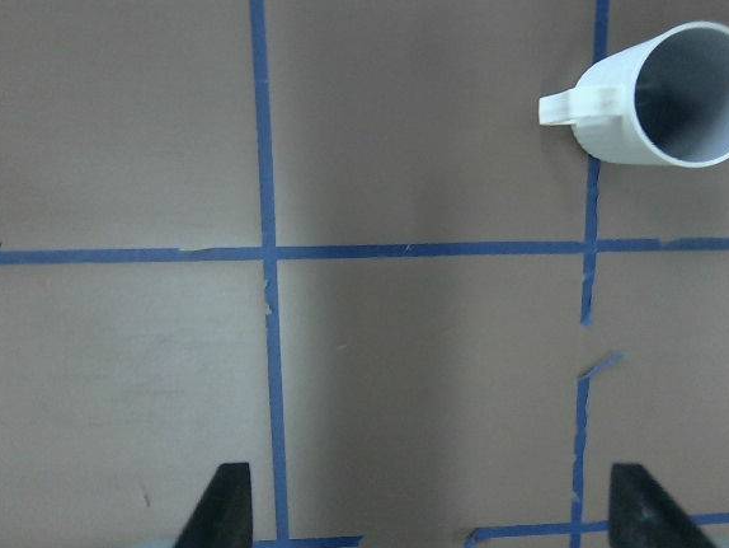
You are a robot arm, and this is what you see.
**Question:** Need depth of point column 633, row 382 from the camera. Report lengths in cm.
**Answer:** 46.6 centimeters

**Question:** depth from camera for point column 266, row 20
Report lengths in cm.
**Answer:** 40.1 centimeters

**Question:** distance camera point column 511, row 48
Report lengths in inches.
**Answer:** 16.2 inches

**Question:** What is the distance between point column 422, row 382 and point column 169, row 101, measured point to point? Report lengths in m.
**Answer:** 0.274 meters

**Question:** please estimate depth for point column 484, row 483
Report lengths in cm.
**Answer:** 47.5 centimeters

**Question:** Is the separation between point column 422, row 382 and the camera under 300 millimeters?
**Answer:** no

